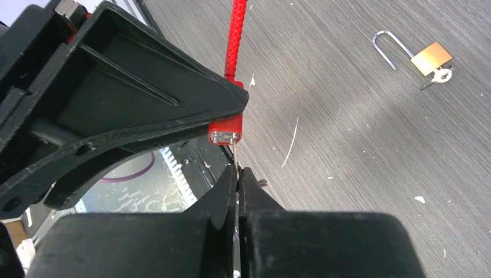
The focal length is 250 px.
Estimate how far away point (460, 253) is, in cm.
28.0
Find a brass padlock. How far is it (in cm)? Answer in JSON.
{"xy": [432, 58], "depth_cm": 27.8}
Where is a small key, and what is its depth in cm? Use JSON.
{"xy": [442, 76], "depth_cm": 28.0}
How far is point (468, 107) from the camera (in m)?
0.272
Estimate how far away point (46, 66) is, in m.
0.104
